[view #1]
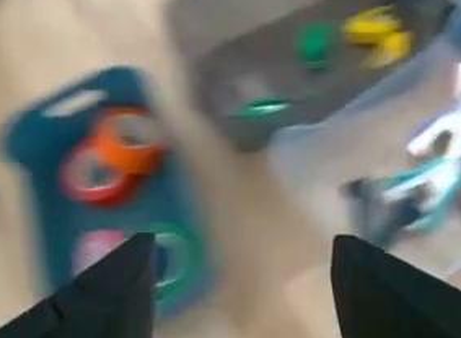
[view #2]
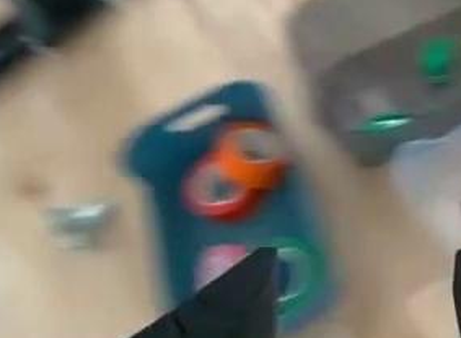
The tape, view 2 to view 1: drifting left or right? left
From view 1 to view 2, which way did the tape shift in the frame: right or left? right
